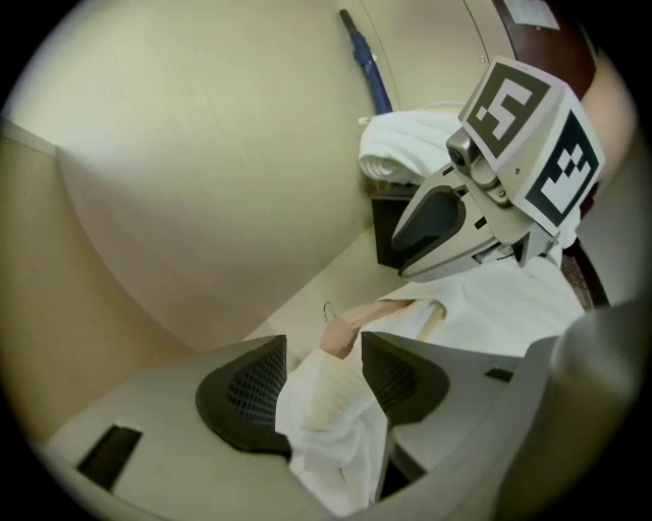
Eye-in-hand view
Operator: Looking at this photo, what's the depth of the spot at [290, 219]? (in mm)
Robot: Around 351mm.
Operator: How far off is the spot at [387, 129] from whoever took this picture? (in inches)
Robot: The spot at [387, 129] sits about 9.5in away.
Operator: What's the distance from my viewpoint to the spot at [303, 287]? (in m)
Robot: Estimated at 0.423m.
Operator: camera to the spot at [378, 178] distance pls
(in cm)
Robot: It's about 33.9cm away.
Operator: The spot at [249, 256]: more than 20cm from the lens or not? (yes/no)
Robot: Yes.
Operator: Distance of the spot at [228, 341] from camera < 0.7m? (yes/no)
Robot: Yes.
